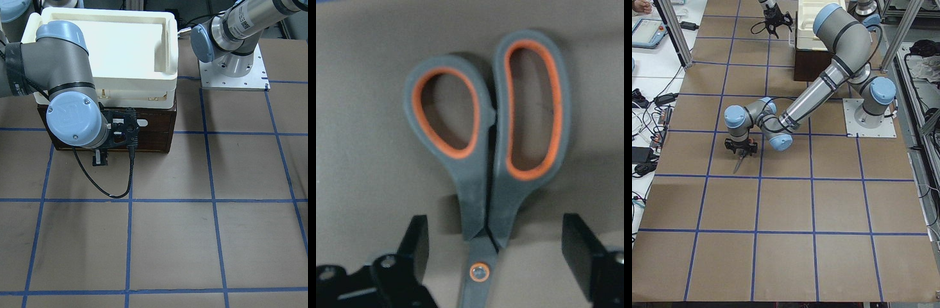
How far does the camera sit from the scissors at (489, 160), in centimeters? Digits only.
16.4
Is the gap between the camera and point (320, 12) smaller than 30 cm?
yep
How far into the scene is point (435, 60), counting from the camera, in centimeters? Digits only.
15.0
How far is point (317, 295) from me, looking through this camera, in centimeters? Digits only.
9.5
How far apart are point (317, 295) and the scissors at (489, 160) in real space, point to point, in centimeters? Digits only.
10.0
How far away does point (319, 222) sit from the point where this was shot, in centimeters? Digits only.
17.2
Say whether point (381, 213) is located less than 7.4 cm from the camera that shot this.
nope
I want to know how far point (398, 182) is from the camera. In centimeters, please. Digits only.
16.5
